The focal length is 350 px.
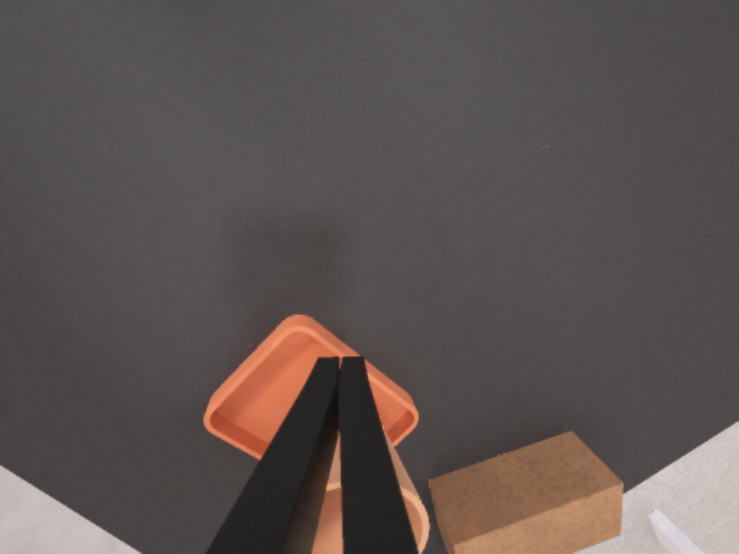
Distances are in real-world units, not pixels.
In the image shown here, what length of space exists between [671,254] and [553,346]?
3.85 inches

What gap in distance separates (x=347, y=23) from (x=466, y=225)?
115 millimetres

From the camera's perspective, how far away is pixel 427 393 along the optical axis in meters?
0.23

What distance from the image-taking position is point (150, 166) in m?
0.16

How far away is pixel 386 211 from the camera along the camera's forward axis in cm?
18.7

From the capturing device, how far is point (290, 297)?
19.2 centimetres

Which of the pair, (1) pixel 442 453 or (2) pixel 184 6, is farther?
(1) pixel 442 453

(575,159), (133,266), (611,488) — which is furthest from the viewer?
(611,488)

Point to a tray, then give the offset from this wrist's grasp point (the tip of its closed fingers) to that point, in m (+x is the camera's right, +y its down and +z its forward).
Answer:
(282, 384), offset (-0.041, 0.022, 0.070)

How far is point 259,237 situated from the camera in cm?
17.9

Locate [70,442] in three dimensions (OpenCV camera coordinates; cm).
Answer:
(-16.8, 9.3, 19.6)

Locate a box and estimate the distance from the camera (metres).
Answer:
(530,501), 0.225 metres

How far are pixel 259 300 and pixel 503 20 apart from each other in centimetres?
18.6

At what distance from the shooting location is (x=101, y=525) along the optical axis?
0.712ft

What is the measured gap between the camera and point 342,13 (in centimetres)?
15.5

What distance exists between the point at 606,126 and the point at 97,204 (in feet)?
0.87

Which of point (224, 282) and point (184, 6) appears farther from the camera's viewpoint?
point (224, 282)

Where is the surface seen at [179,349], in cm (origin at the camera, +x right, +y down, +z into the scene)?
(-10.4, 4.0, 19.0)

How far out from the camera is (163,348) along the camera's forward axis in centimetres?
18.8
